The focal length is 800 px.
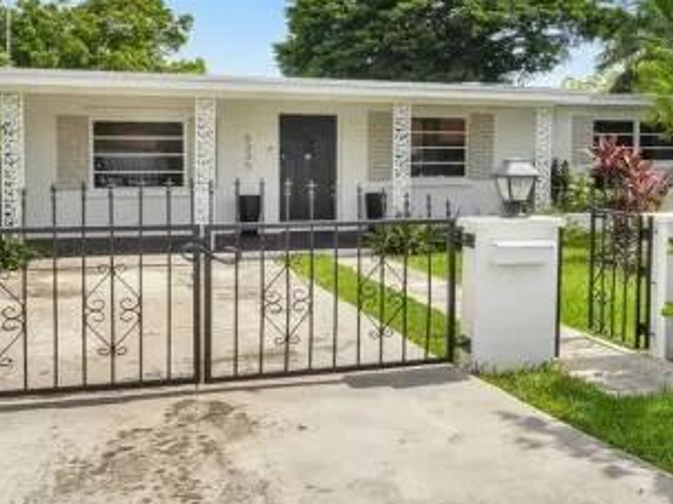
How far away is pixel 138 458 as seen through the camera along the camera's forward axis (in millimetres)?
4006

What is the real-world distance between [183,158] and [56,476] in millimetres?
10734

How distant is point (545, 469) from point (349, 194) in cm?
1136

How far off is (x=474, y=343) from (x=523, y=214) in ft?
3.23

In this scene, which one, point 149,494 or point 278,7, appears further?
point 278,7

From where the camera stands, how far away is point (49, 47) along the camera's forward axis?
2848cm

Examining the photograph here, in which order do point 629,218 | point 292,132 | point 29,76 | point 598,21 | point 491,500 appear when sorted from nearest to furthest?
point 491,500, point 629,218, point 29,76, point 292,132, point 598,21

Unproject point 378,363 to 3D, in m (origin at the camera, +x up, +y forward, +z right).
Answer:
(-0.73, 5.53, 0.31)

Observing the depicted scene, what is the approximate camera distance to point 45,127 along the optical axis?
13415mm

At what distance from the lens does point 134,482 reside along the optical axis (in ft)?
12.2

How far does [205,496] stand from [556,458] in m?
1.67

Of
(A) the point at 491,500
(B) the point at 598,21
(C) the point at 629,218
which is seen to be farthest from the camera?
(B) the point at 598,21

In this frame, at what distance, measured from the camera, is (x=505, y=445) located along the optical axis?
4130 millimetres

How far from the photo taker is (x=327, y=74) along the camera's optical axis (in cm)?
2961

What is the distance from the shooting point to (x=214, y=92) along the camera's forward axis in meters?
12.8

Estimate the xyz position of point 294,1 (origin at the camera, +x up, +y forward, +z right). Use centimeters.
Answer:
(980, 3049, -155)

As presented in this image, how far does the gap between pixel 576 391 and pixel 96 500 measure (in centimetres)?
289

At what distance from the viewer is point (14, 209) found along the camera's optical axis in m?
12.1

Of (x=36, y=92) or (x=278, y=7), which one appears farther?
(x=278, y=7)

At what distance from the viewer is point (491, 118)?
15283mm

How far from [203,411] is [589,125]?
528 inches

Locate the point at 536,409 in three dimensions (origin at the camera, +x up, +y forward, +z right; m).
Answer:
(-0.90, 4.72, 1.18)

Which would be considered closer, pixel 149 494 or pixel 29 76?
pixel 149 494
